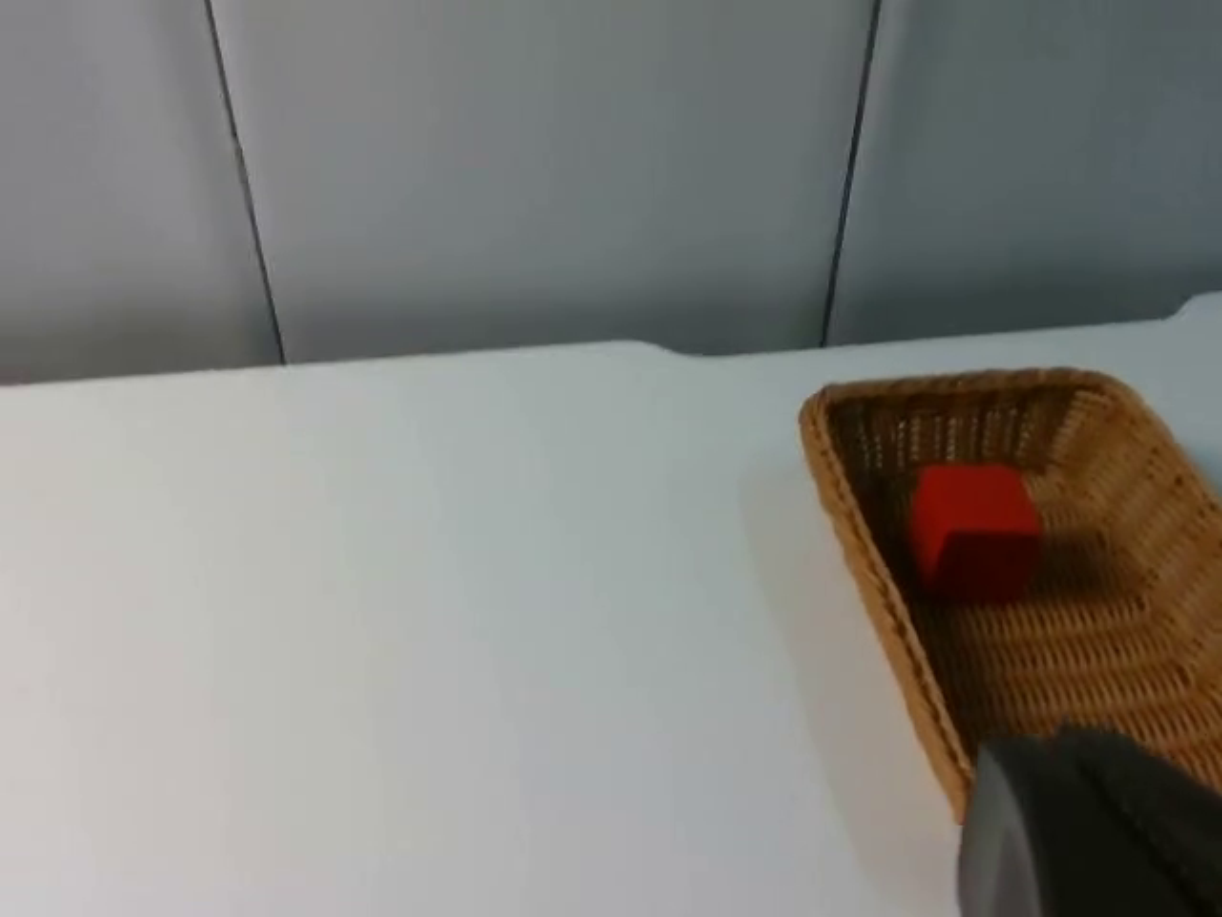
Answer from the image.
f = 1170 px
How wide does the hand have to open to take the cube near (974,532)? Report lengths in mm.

65 millimeters.

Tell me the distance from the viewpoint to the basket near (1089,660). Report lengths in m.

0.591 meters.

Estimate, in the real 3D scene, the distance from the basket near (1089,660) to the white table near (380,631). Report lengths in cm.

36.0 centimeters.

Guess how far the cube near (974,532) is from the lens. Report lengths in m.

0.584 meters.

